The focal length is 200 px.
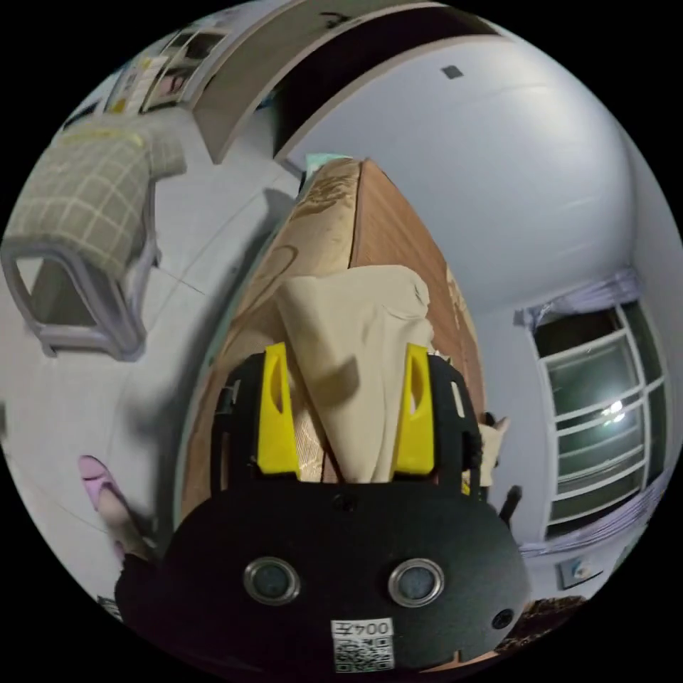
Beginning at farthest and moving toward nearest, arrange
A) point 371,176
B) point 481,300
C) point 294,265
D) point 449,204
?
point 481,300
point 449,204
point 371,176
point 294,265

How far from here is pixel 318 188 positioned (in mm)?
510

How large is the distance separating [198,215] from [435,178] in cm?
155.9

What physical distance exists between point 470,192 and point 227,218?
1700mm

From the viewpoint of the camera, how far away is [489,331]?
2213 mm

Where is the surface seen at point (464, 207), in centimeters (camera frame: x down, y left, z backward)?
(-113.6, -96.1, -122.2)

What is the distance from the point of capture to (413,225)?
2.828ft

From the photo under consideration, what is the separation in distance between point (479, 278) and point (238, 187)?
237.0 centimetres

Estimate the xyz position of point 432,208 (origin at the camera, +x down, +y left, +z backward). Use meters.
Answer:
(-1.128, -0.708, -1.314)

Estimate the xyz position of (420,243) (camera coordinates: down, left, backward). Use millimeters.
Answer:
(-521, -376, -891)

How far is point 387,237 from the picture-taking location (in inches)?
22.52

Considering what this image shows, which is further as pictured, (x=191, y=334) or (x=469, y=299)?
(x=469, y=299)

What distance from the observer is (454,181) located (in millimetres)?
1053

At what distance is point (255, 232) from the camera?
96.1 cm

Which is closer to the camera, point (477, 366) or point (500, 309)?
point (477, 366)

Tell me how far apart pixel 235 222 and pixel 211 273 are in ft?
1.192

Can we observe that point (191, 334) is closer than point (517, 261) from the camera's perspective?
Yes

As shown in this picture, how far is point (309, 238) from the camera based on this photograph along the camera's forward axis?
352 millimetres

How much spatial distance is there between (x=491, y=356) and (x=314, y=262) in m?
2.564

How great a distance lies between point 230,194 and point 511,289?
2.873 meters

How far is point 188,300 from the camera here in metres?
0.653

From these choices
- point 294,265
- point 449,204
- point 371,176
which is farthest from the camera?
point 449,204

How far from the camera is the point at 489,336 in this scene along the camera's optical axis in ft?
7.170
